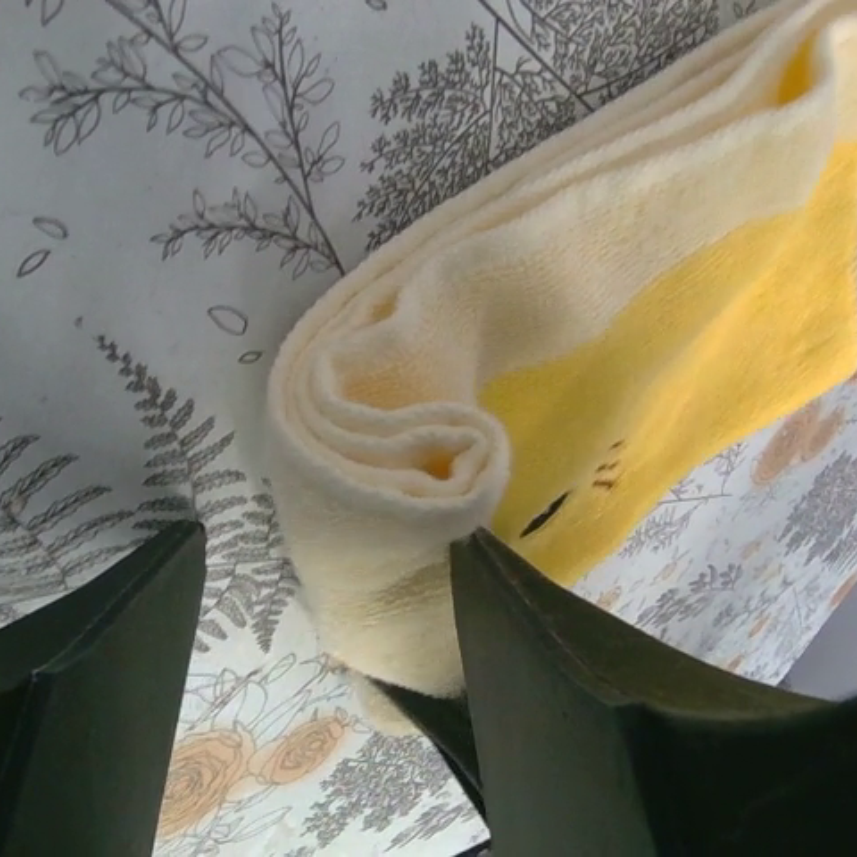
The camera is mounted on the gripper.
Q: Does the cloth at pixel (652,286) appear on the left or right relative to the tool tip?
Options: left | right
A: right
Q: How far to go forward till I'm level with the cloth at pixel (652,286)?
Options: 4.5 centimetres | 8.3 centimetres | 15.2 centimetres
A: 4.5 centimetres
